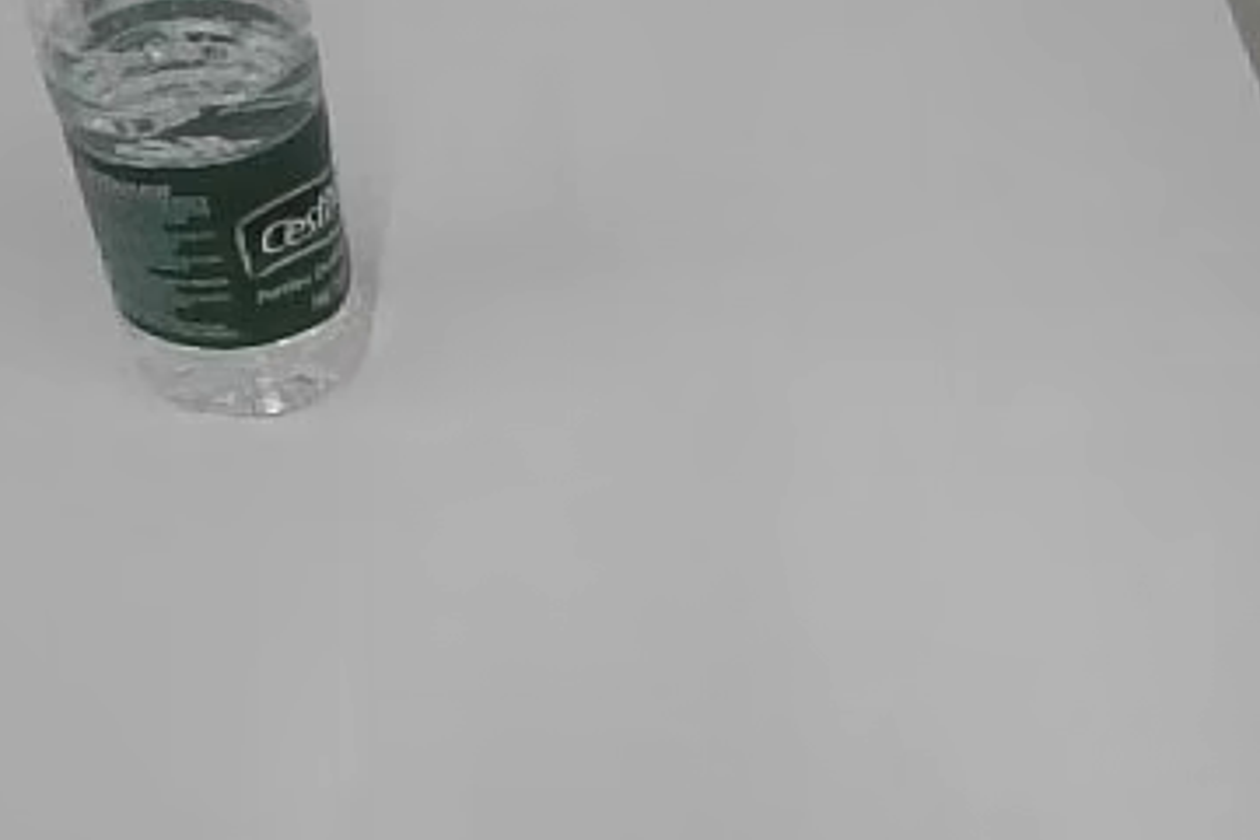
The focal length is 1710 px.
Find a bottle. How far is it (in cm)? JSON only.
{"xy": [197, 166], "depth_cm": 39.0}
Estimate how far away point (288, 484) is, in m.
0.44
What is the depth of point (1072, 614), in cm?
43.9
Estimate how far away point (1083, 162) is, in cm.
55.4
